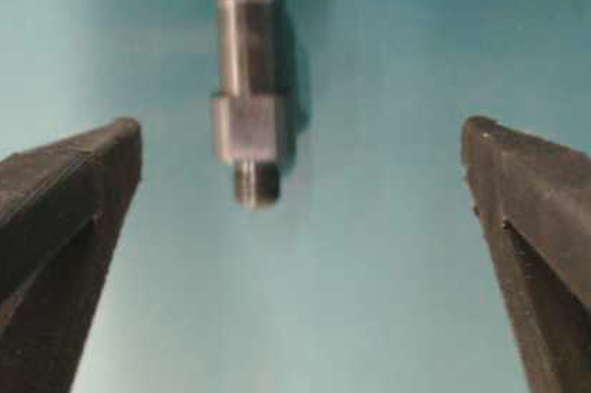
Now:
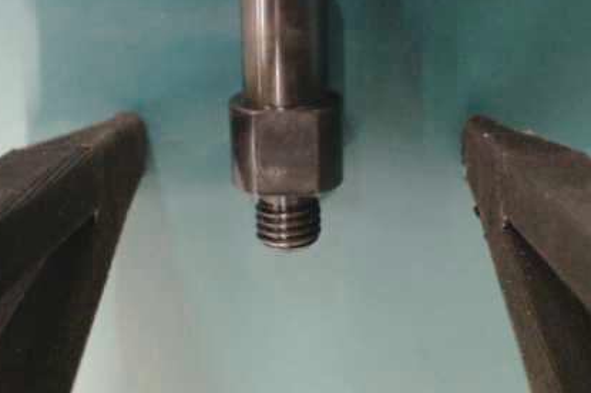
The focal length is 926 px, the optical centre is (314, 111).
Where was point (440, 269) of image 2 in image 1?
[377, 230]
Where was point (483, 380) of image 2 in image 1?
[416, 323]
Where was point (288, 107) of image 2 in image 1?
[252, 95]
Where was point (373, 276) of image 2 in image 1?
[325, 236]
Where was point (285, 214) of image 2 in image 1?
[253, 179]
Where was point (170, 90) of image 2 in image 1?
[166, 90]
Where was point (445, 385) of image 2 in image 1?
[386, 327]
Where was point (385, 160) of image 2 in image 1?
[330, 142]
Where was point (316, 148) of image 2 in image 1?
[274, 125]
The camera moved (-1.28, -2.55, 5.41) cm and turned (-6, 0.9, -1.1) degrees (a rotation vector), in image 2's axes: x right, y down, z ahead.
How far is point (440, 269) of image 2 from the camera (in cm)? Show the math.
Match in image 1: (377, 230)
Lens distortion: small
Corrected for the turn = (377, 230) rotated by (6, -0.9, 1.1) degrees = (361, 133)
Shift in y = 133 - 269 = -136 px
Pixels from centre = 133 - 111 = 22 px
Depth = (focal length × move down - pixels from centre × move ahead) / shift = (926 × (-2.55) - 22 × 5.41) / (-136) = (-2361.3 - 119.02) / (-136) = -2480.32 / (-136) = 18.2 cm
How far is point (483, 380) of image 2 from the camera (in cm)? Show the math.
Match in image 1: (416, 323)
Lens distortion: small
Corrected for the turn = (416, 323) rotated by (6, -0.9, 1.1) degrees = (396, 224)
Shift in y = 224 - 380 = -156 px
Pixels from centre = 224 - 111 = 113 px
Depth = (focal length × move down - pixels from centre × move ahead) / shift = (926 × (-2.55) - 113 × 5.41) / (-156) = (-2361.3 - 611.33) / (-156) = -2972.63 / (-156) = 19.1 cm
